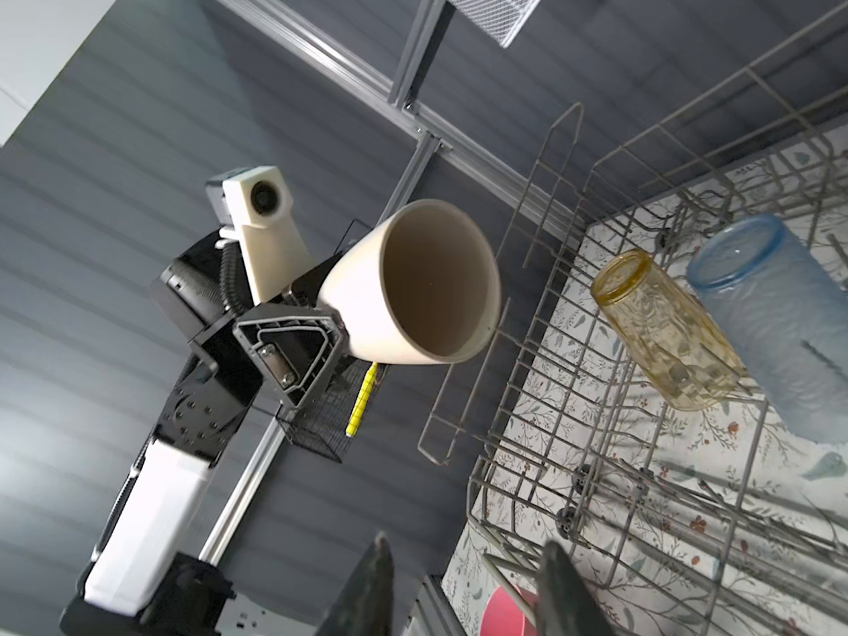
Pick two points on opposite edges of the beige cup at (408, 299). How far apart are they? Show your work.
Physical size ≈ 8.4 cm
Edges: (349, 335), (491, 250)
Size in the image = √((491 - 349)² + (335 - 250)²) = 165 px
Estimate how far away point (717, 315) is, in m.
0.30
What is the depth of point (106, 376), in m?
0.72
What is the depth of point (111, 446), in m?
0.71
